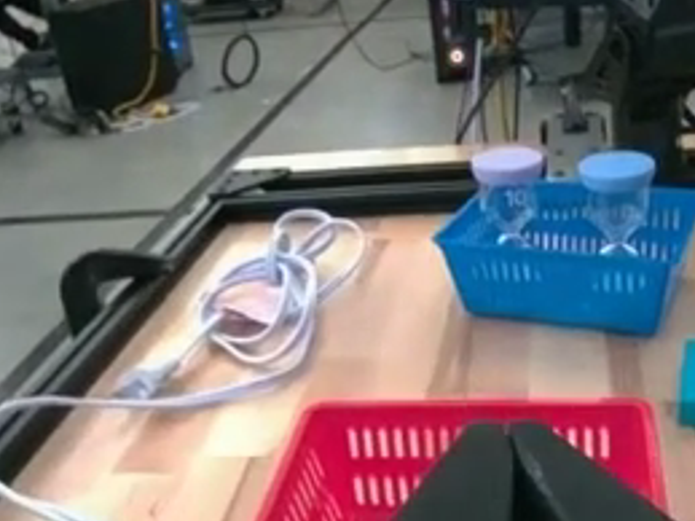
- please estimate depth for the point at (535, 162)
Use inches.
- ~21 inches
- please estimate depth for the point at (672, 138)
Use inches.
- ~26 inches
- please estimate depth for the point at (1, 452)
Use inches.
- ~19 inches
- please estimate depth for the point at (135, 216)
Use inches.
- ~127 inches
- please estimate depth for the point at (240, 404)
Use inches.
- ~20 inches
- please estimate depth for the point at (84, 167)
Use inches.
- ~149 inches
